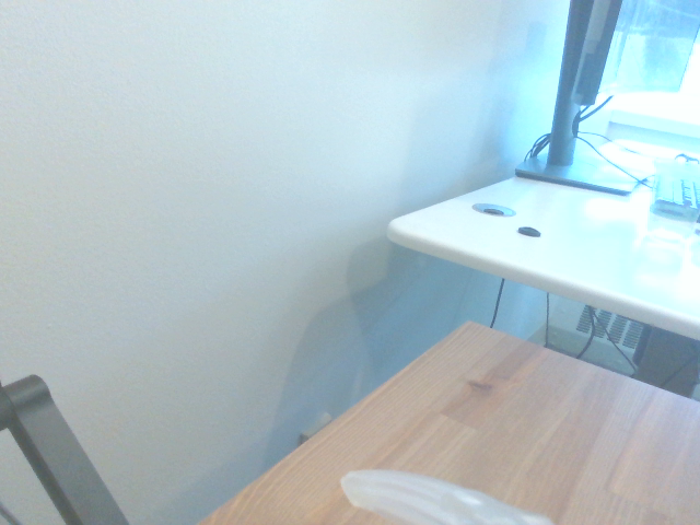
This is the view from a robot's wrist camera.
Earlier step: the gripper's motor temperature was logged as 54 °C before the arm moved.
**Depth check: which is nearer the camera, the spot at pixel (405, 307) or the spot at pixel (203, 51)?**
It's the spot at pixel (203, 51).

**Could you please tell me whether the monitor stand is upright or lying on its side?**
The monitor stand is upright.

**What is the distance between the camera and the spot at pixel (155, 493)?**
Depth: 34.2 inches.

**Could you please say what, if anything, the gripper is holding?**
The gripper doesn't appear to be holding anything.

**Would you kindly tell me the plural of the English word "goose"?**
Geese

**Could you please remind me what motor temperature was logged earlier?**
54 °C

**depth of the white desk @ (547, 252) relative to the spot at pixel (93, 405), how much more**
Something like 9.5 inches.

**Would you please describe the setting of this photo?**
It looks like an office or workspace with desks beside a pale wall.

